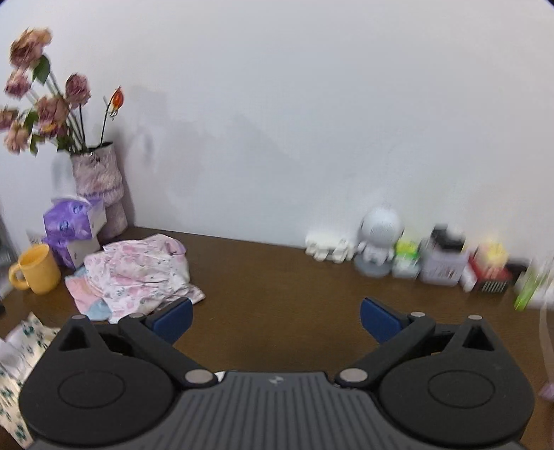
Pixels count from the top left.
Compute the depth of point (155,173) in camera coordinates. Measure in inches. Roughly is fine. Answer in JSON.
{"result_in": 24}
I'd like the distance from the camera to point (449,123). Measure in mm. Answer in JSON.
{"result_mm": 408}
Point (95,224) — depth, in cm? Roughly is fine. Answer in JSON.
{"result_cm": 49}
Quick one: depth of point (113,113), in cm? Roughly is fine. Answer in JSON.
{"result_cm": 40}
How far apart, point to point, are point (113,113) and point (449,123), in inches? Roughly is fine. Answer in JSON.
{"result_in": 25}
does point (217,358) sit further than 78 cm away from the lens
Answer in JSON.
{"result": false}
